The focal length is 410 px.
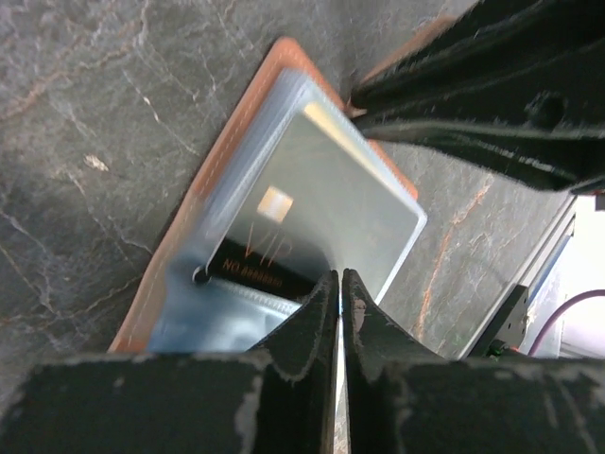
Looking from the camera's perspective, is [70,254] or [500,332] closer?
[70,254]

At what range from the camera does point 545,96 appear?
88 mm

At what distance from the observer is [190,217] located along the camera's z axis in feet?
0.401

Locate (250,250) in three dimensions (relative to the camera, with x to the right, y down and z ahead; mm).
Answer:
(-16, 7, 127)

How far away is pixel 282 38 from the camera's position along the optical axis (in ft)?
0.439

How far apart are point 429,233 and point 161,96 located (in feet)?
0.550

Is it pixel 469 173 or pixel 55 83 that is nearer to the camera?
pixel 55 83

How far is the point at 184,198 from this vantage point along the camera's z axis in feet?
0.401

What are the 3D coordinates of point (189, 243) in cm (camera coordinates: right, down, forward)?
(-3.2, 0.5, 12.1)

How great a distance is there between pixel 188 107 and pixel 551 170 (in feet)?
0.366

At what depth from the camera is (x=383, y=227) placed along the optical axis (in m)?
0.169

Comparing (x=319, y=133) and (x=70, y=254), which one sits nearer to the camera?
(x=70, y=254)

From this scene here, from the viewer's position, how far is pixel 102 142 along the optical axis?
0.343 ft

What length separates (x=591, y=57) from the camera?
7.8 centimetres

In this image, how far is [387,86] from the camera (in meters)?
0.142

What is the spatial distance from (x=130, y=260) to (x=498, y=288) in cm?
31.9

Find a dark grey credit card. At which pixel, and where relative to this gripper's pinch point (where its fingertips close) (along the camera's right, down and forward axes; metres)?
(344, 203), offset (0.002, -0.027, -0.001)

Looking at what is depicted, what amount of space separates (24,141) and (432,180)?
184mm
